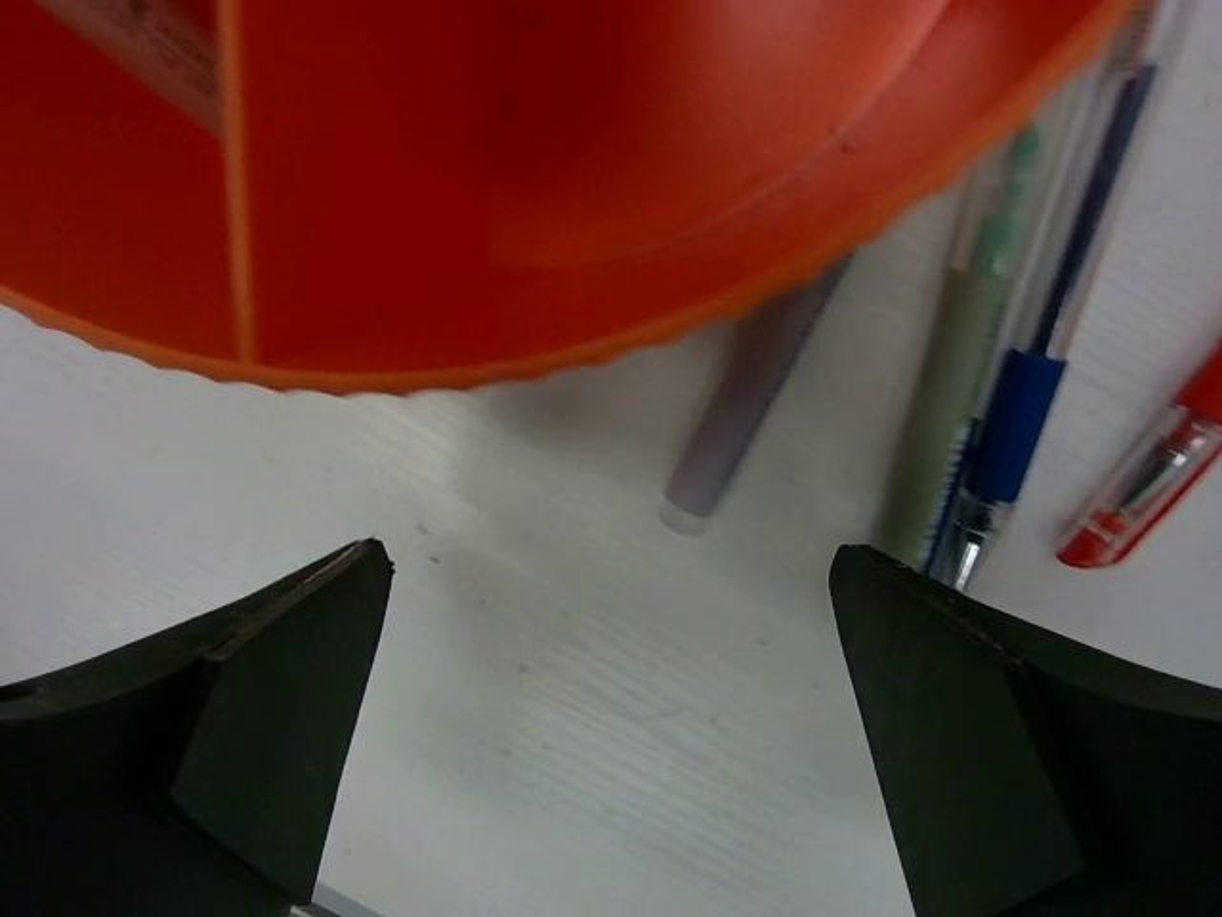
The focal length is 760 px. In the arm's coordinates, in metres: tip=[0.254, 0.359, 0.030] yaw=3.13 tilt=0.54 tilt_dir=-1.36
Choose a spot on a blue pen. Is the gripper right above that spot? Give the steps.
Blue pen: at (1033, 367)
Where the gripper would land: (619, 516)
Error right in the picture ≈ 0.080 m
Error up in the picture ≈ 0.037 m
Picture right, in the arm's axes = (cos(yaw), sin(yaw)) = (cos(3.13), sin(3.13)) = (-1.000, 0.012)
Picture up, in the arm's axes = (-sin(yaw), cos(yaw)) = (-0.012, -1.000)
Move = error right * picture right + error up * picture up = 0.080 * (-1.000, 0.012) + 0.037 * (-0.012, -1.000) = (-0.080, -0.036) m
New position = tip + move = (0.254, 0.359) + (-0.080, -0.036) = (0.174, 0.323) m
Length of the move = sqrt((-0.080)^2 + (-0.036)^2) = 0.088 m
Lined up (within 0.02 m)? 0.088 >= 0.02, so no
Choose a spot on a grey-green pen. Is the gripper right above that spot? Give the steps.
Grey-green pen: at (982, 268)
Where the gripper would land: (619, 516)
Error right in the picture ≈ 0.068 m
Error up in the picture ≈ 0.055 m
Picture right, in the arm's axes = (cos(yaw), sin(yaw)) = (cos(3.13), sin(3.13)) = (-1.000, 0.012)
Picture up, in the arm's axes = (-sin(yaw), cos(yaw)) = (-0.012, -1.000)
Move = error right * picture right + error up * picture up = 0.068 * (-1.000, 0.012) + 0.055 * (-0.012, -1.000) = (-0.069, -0.054) m
New position = tip + move = (0.254, 0.359) + (-0.069, -0.054) = (0.185, 0.305) m
Length of the move = sqrt((-0.069)^2 + (-0.054)^2) = 0.088 m
Lined up (within 0.02 m)? 0.088 >= 0.02, so no
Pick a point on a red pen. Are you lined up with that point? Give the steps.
Red pen: at (1177, 449)
Where the gripper would land: (619, 516)
Error right in the picture ≈ 0.109 m
Error up in the picture ≈ 0.020 m
Picture right, in the arm's axes = (cos(yaw), sin(yaw)) = (cos(3.13), sin(3.13)) = (-1.000, 0.012)
Picture up, in the arm's axes = (-sin(yaw), cos(yaw)) = (-0.012, -1.000)
Move = error right * picture right + error up * picture up = 0.109 * (-1.000, 0.012) + 0.020 * (-0.012, -1.000) = (-0.109, -0.019) m
New position = tip + move = (0.254, 0.359) + (-0.109, -0.019) = (0.145, 0.340) m
Length of the move = sqrt((-0.109)^2 + (-0.019)^2) = 0.111 m
Lined up (within 0.02 m)? 0.111 >= 0.02, so no
